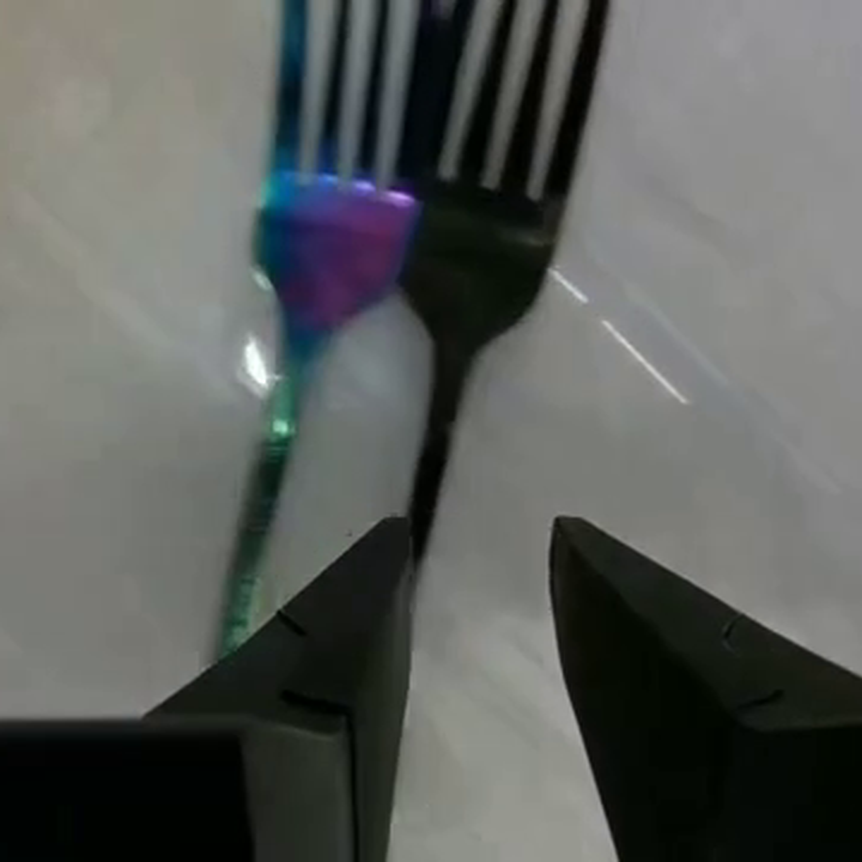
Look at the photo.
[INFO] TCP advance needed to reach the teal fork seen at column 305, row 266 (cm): 2.8
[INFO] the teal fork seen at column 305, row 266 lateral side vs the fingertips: left
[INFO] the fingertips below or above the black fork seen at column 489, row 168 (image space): below
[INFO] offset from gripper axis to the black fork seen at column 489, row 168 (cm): 0.1 to the left and 5.1 up
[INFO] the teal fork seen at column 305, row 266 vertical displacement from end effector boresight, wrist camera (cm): 3.7 up
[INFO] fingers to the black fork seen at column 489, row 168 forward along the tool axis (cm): 3.3
